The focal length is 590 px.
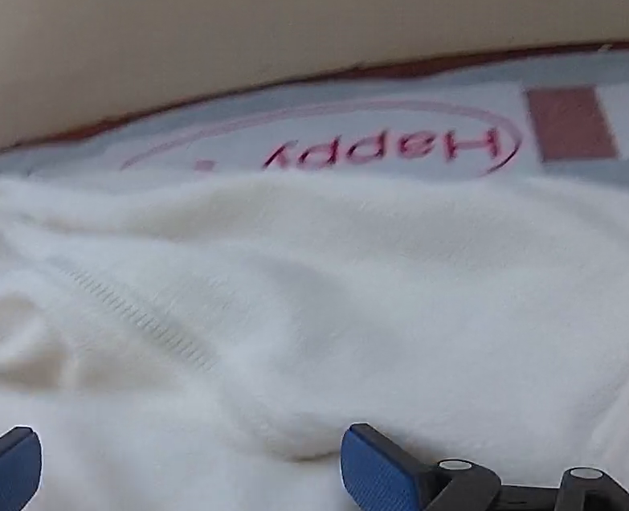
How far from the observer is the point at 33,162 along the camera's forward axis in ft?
1.399

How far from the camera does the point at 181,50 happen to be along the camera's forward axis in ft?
1.243

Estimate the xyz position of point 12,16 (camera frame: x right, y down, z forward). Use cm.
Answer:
(-20.3, -17.5, 35.8)

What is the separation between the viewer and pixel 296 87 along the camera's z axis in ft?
1.293

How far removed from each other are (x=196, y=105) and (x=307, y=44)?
0.091 meters

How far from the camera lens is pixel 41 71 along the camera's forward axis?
39.6 cm

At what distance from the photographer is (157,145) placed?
1.265 ft

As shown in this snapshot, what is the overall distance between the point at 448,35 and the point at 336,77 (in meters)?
0.082

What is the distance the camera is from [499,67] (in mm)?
368

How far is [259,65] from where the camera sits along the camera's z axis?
384 millimetres

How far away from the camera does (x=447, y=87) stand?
36.9 centimetres

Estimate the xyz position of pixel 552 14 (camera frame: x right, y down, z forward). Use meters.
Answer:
(0.157, -0.152, 0.339)

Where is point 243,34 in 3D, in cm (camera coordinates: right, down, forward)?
(-4.2, -14.4, 36.8)

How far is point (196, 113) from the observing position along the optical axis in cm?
39.7
